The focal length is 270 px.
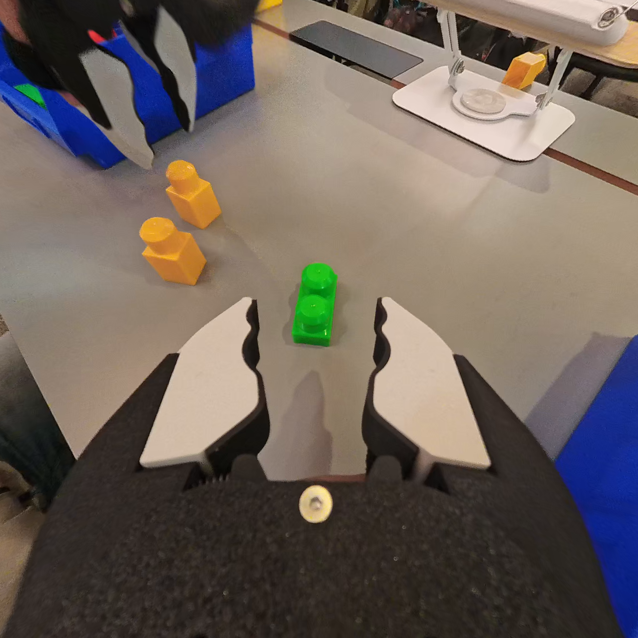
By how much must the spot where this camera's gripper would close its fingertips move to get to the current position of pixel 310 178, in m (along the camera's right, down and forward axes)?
(-0.010, -0.163, 0.186)

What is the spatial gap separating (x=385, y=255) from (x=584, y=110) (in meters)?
0.43

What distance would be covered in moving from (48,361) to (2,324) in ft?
4.19

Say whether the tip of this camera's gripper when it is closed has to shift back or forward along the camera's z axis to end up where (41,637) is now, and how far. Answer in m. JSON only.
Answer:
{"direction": "back", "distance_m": 0.107}

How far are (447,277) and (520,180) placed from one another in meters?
0.19

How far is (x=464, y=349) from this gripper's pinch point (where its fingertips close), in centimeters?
15.4

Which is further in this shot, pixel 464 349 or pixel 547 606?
pixel 464 349

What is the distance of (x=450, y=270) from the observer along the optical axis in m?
0.27

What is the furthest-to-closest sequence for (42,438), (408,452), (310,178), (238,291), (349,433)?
1. (42,438)
2. (310,178)
3. (238,291)
4. (349,433)
5. (408,452)

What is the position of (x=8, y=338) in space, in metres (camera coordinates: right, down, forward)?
(-0.467, 0.029, 0.403)

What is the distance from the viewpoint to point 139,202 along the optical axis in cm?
30.9

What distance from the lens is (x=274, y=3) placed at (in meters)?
0.58

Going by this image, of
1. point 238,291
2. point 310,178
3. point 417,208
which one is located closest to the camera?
point 238,291

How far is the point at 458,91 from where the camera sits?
407 mm

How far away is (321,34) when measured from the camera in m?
0.52

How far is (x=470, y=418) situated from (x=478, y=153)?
0.41 m

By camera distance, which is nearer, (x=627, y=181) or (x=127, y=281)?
(x=127, y=281)

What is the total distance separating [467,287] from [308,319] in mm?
163

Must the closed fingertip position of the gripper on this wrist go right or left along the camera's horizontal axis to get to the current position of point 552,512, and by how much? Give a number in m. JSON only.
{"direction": "right", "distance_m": 0.046}

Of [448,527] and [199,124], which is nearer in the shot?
[448,527]

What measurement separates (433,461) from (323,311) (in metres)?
0.15

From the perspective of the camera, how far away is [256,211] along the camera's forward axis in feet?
0.99

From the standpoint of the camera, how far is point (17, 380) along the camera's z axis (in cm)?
36.5

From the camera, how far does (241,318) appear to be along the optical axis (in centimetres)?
10.7

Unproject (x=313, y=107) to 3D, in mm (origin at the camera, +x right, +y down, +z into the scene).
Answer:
(-9, -318, 402)

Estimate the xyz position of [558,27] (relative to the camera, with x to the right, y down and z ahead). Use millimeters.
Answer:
(213, -260, 238)

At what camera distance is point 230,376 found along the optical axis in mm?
81
